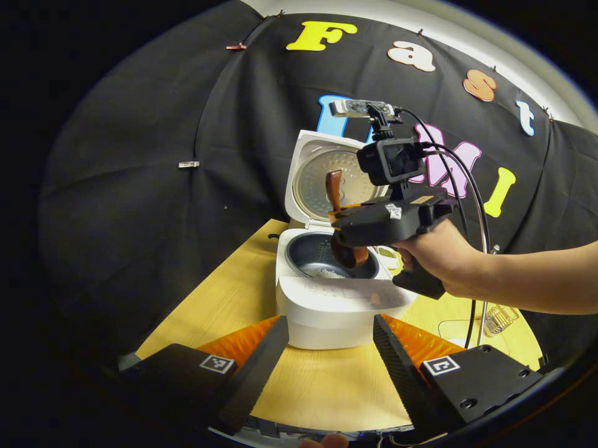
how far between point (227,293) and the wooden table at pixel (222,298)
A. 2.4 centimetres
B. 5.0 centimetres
A
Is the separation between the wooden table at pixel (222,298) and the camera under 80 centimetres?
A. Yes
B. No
A
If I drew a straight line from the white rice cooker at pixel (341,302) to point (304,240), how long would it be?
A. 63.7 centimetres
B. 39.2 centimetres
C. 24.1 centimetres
C
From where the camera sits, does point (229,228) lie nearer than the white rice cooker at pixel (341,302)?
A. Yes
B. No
B
